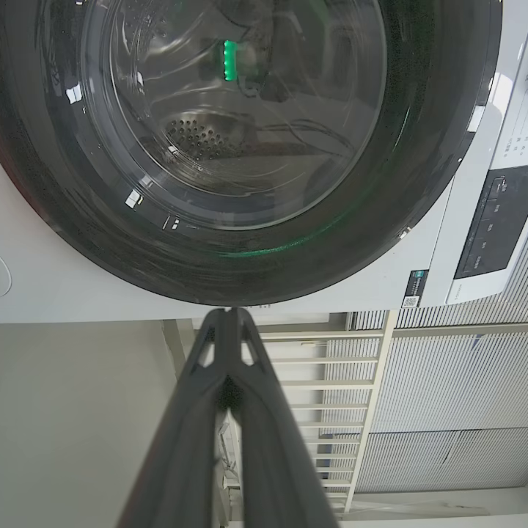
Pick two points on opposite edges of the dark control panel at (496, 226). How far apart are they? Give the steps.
Actual span ≈ 14.6 cm
Edges: (478, 275), (519, 166)
Span in the image = √((519 - 478)² + (275 - 166)²) = 116 px
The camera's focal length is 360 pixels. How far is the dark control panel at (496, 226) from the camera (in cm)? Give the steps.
Distance = focal length · actual span / span in the image = 360 · 14.6 / 116 = 45.3 cm
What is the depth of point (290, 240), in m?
0.402
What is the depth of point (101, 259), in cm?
40.2
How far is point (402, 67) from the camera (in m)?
0.310
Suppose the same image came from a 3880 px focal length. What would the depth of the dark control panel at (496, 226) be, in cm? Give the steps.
Distance = focal length · actual span / span in the image = 3880 · 14.6 / 116 = 488.3 cm
